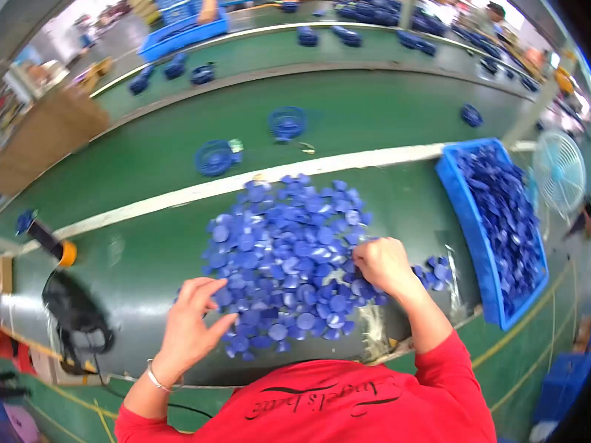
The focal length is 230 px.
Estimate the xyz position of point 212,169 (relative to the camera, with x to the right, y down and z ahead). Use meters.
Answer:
(-0.179, -0.115, 0.466)

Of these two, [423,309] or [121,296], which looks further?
[121,296]

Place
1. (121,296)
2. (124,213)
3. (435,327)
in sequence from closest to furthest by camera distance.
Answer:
1. (435,327)
2. (121,296)
3. (124,213)

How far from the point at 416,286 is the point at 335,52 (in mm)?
821

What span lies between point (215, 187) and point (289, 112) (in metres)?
0.253

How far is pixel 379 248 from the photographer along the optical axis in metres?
0.332

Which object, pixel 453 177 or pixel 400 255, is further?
pixel 453 177

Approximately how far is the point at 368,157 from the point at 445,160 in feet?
0.628

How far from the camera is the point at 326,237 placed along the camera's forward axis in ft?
1.322

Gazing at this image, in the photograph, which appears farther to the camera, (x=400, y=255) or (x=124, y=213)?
(x=124, y=213)

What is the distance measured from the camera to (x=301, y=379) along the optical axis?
0.890ft

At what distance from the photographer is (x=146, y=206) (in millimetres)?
447

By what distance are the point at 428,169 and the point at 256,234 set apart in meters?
0.428

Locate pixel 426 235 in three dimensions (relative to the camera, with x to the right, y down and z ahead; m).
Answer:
(0.283, 0.029, 0.433)

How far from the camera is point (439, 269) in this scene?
40.1 cm

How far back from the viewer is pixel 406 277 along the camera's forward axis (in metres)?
0.310

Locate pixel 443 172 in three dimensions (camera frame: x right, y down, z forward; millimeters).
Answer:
(352, -112, 448)

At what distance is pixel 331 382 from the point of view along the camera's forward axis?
25.2cm

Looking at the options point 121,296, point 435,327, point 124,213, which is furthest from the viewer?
point 124,213

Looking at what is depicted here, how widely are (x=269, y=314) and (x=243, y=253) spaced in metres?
0.122

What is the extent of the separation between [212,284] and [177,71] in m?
0.782

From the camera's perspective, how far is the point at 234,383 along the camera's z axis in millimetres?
354

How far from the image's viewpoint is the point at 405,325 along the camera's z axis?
1.224 feet
